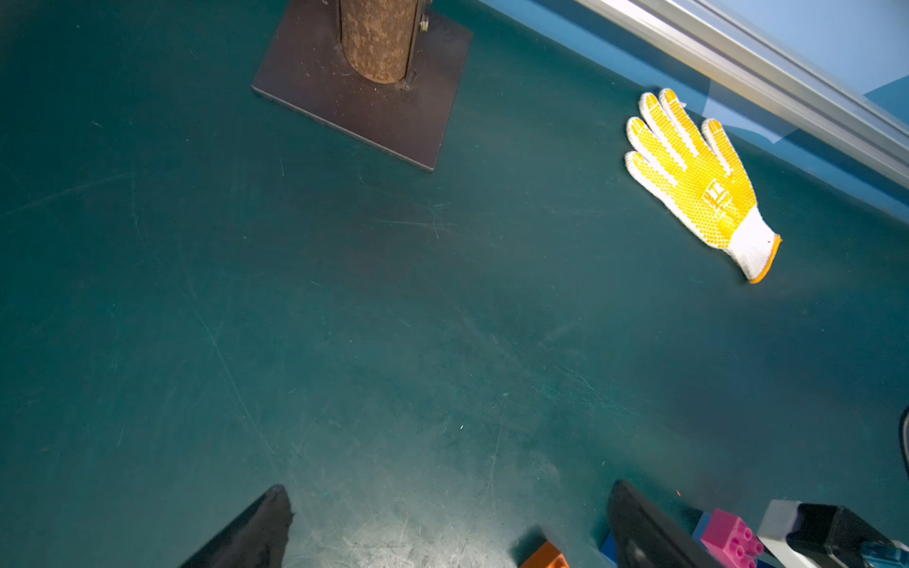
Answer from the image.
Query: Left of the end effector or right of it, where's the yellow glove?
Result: right
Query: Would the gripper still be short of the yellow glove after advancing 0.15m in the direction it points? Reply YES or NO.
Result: YES.
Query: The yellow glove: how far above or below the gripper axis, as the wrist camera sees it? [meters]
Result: up by 0.044
